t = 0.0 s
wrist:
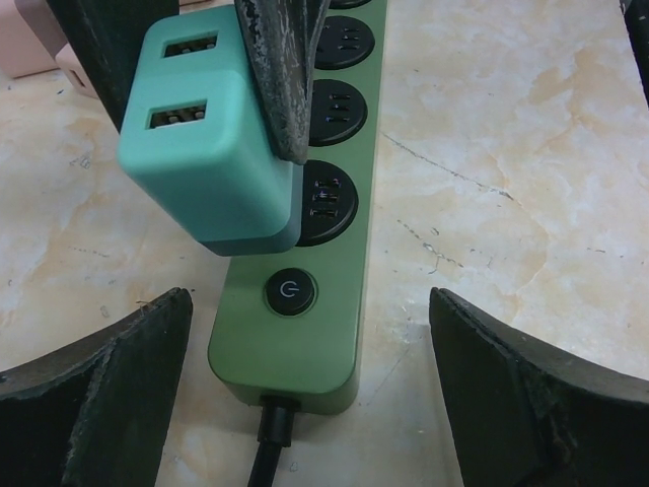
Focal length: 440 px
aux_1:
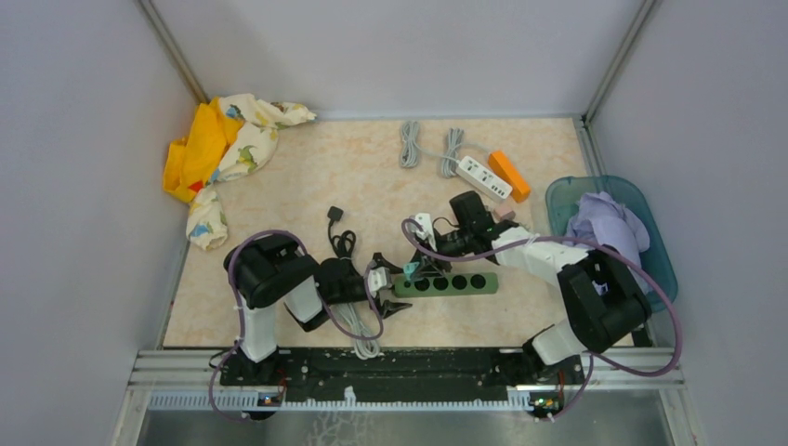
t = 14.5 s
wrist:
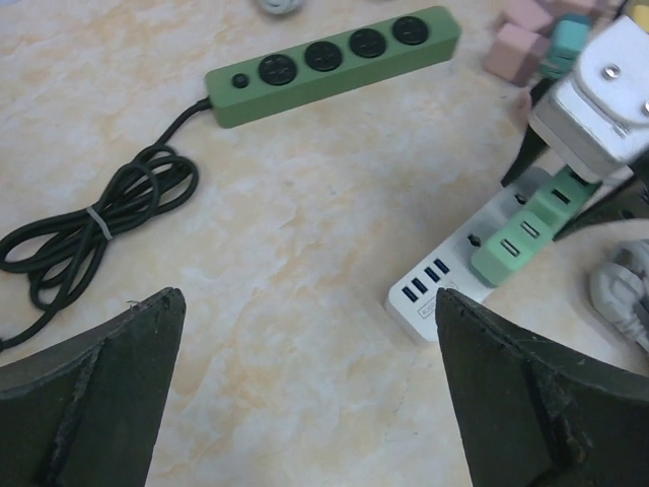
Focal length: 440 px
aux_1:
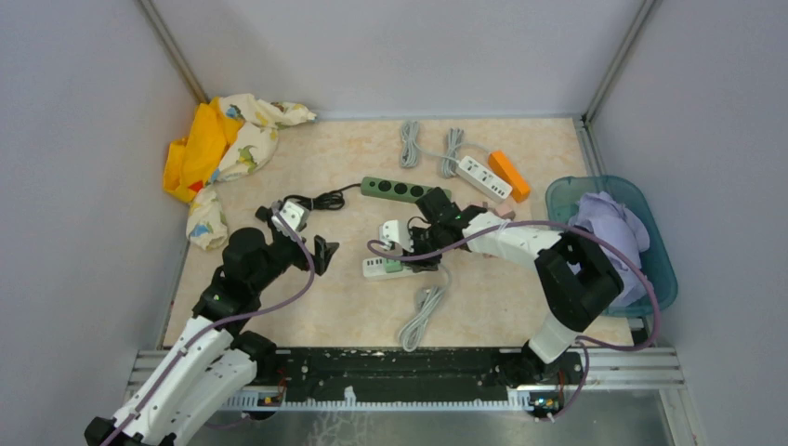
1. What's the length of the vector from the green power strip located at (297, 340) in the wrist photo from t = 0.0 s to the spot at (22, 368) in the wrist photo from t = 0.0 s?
Straight line: 3 in.
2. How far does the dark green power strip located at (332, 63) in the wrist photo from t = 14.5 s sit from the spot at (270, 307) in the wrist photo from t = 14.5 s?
The distance is about 9 in.
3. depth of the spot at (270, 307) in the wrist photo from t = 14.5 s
The camera is 13 in from the spot at (270, 307) in the wrist photo from t = 14.5 s.
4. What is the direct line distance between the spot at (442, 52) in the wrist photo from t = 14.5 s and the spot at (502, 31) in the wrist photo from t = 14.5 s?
approx 2 in
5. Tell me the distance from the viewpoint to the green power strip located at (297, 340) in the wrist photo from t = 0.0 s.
I'd estimate 5 in.
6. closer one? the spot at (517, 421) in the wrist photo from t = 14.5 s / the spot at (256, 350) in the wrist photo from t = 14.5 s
Should be the spot at (517, 421) in the wrist photo from t = 14.5 s.
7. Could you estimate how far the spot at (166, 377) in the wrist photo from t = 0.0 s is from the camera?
5 in from the camera.
